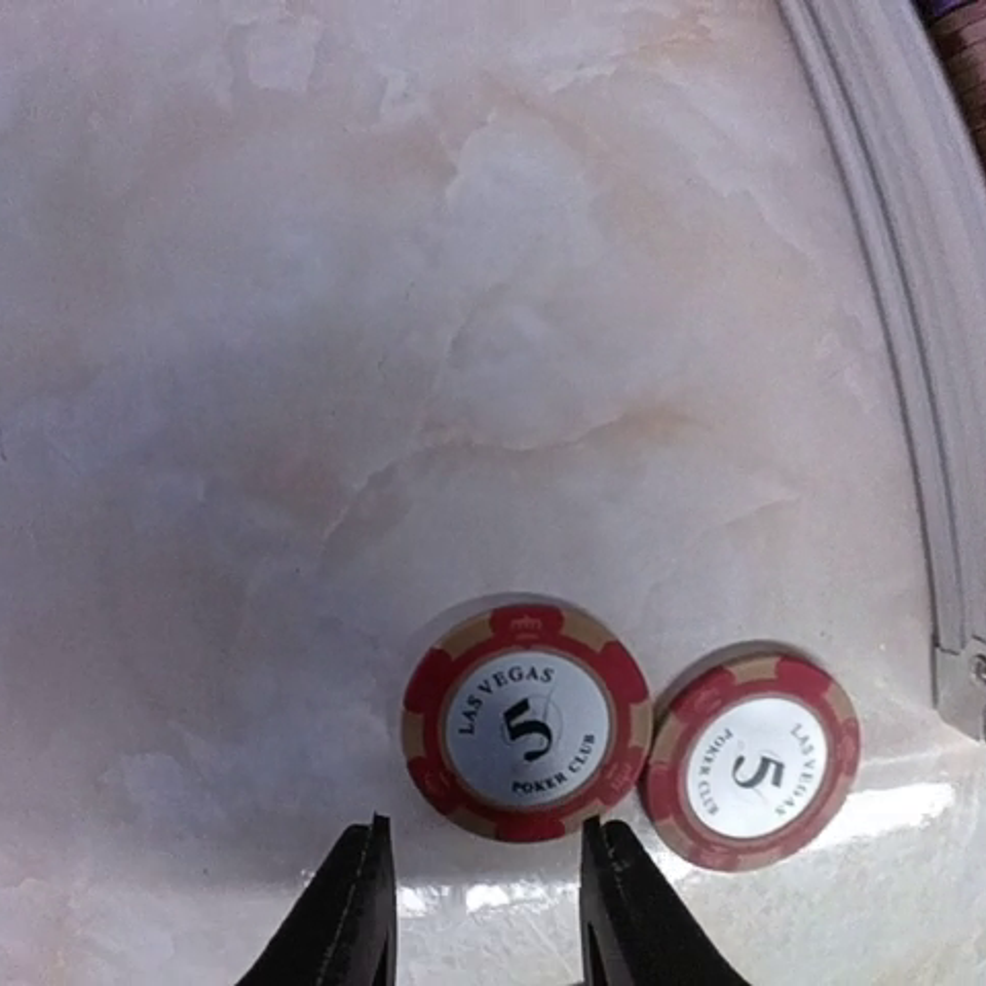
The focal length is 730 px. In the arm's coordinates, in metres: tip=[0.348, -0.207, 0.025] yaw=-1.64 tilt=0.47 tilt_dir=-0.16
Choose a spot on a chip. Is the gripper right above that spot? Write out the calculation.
Chip: at (526, 717)
Going straight down, the gripper lands at: (480, 807)
Gap right in the image ≈ 0.008 m
Gap up in the image ≈ 0.016 m
Image right, in the arm's axes = (cos(yaw), sin(yaw)) = (cos(-1.64), sin(-1.64)) = (-0.069, -0.998)
Image up, in the arm's axes = (-sin(yaw), cos(yaw)) = (0.998, -0.069)
Move = gap right × image right + gap up × image up = 0.008 × (-0.069, -0.998) + 0.016 × (0.998, -0.069) = (0.015, -0.009) m
New position = tip + move = (0.348, -0.207) + (0.015, -0.009) = (0.363, -0.216) m
Distance to move = √(0.015² + (-0.009)²) = 0.017 m
Lined up (within 0.02 m)? 0.017 < 0.02, so yes
